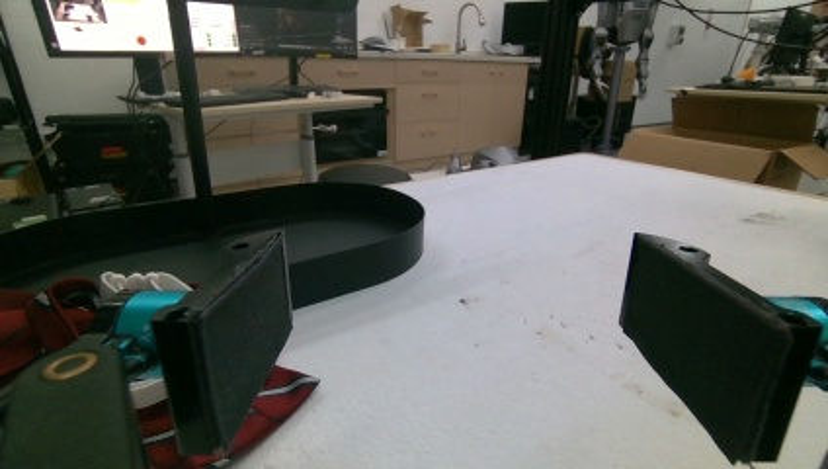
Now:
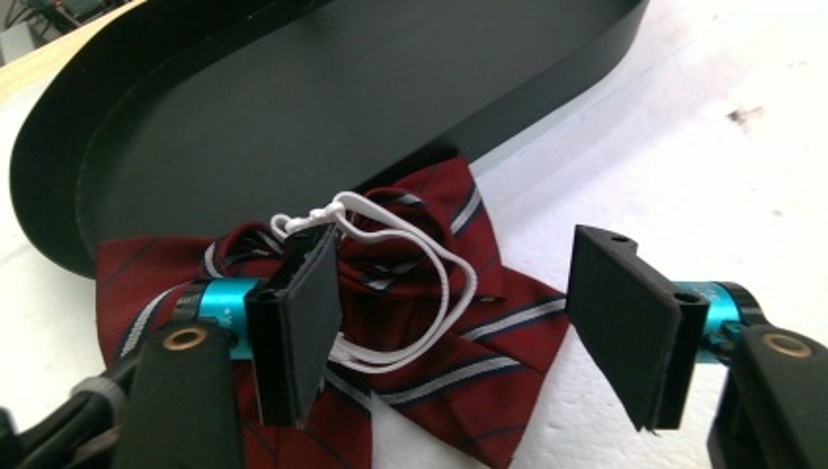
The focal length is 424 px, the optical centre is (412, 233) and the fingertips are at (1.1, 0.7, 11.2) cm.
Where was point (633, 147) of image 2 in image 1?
[395, 311]
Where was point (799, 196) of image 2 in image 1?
[491, 338]
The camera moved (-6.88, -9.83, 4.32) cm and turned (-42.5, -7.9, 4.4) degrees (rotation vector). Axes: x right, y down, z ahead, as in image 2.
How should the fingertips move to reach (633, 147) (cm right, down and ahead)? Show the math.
In image 1: (395, 311)
Lens distortion: small
Without the rotation = (395, 311) rotated by (42.5, 7.9, -4.4) degrees = (452, -35)
Disparity in y = -35 − 147 = -182 px
Pixels from centre = -35 − 233 = -268 px
Depth = (focal length × move down − pixels from centre × move ahead) / disparity = (424 × (-9.83) − (-268) × 4.32) / (-182) = (-4167.92 − (-1157.76)) / (-182) = -3010.16 / (-182) = 16.5 cm
Right of the camera = (x − centre x) × depth / focal length = (633 − 412) × 16.5 / 424 = 8.6 cm
Down from the camera = (y − centre y) × depth / focal length = (147 − 233) × 16.5 / 424 = -3.3 cm
Offset = (right, down, depth) − fingertips = (8.6, -3.3, 16.5) − (1.1, 0.7, 11.2) = (7.5, -4.0, 5.3) cm
Would the fingertips close on that exact spot? no
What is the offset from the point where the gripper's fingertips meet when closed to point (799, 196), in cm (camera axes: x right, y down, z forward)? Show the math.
In image 1: (491, 338)
Lens distortion: small
Without the rotation = (491, 338) rotated by (42.5, 7.9, -4.4) degrees = (564, -12)
Disparity in x = 564 − 799 = -235 px
Pixels from centre = 564 − 412 = 152 px
Depth = (focal length × move right − pixels from centre × move ahead) / disparity = (424 × (-6.88) − 152 × 4.32) / (-235) = (-2917.12 − 656.64) / (-235) = -3573.76 / (-235) = 15.2 cm
Right of the camera = (x − centre x) × depth / focal length = (799 − 412) × 15.2 / 424 = 13.9 cm
Down from the camera = (y − centre y) × depth / focal length = (196 − 233) × 15.2 / 424 = -1.3 cm
Offset = (right, down, depth) − fingertips = (13.9, -1.3, 15.2) − (1.1, 0.7, 11.2) = (12.8, -2.0, 4.0) cm
Would the fingertips close on that exact spot? no
